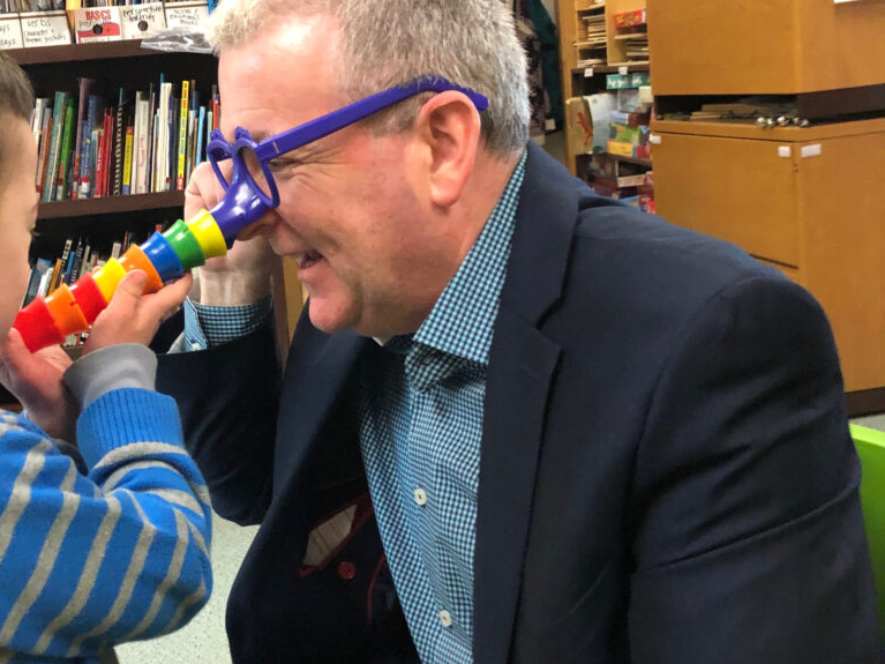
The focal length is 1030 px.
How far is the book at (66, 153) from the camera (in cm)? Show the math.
Opposite edges: (72, 95), (62, 201)
True span ≈ 30.3 cm
Span in pixels = √((72 - 62)² + (201 - 95)²) = 106 px
Distance from the camera = focal length × true span / span in pixels = 1030 × 30.3 / 106 = 294.4 cm
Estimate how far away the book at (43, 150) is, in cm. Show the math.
Opposite edges: (46, 98), (41, 201)
True span ≈ 29.1 cm
Span in pixels = √((46 - 41)² + (201 - 98)²) = 103 px
Distance from the camera = focal length × true span / span in pixels = 1030 × 29.1 / 103 = 291.0 cm
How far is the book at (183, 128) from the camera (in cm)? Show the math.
Opposite edges: (185, 81), (179, 189)
True span ≈ 30.8 cm
Span in pixels = √((185 - 179)² + (189 - 81)²) = 108 px
Distance from the camera = focal length × true span / span in pixels = 1030 × 30.8 / 108 = 293.7 cm
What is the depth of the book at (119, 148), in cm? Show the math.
Opposite edges: (121, 88), (117, 195)
True span ≈ 30.4 cm
Span in pixels = √((121 - 117)² + (195 - 88)²) = 107 px
Distance from the camera = focal length × true span / span in pixels = 1030 × 30.4 / 107 = 292.6 cm
